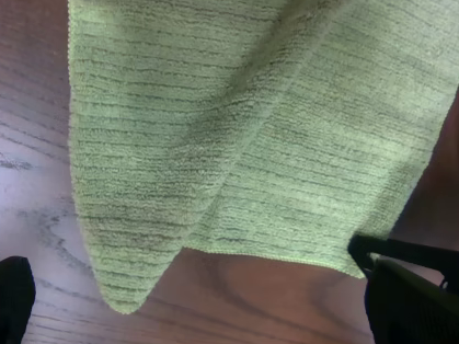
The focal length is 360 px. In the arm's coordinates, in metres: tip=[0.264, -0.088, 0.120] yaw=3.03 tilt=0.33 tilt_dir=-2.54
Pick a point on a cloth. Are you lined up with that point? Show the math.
Cloth: pixel (267, 64)
Where the gripper would land: (141, 158)
Offset right in the picture ≈ 0.076 m
Offset up in the picture ≈ 0.056 m
Picture right, in the arm's axes = (cos(yaw), sin(yaw)) = (cos(3.03), sin(3.03)) = (-0.994, 0.111)
Picture up, in the arm's axes = (-sin(yaw), cos(yaw)) = (-0.111, -0.994)
Move = offset right × picture right + offset up × picture up = 0.076 × (-0.994, 0.111) + 0.056 × (-0.111, -0.994) = (-0.082, -0.047) m
Target = tip + move = (0.264, -0.088) + (-0.082, -0.047) = (0.182, -0.135) m
Distance to move = √((-0.082)² + (-0.047)²) = 0.095 m
Lined up (within 0.02 m)? 0.095 ≥ 0.02, so no
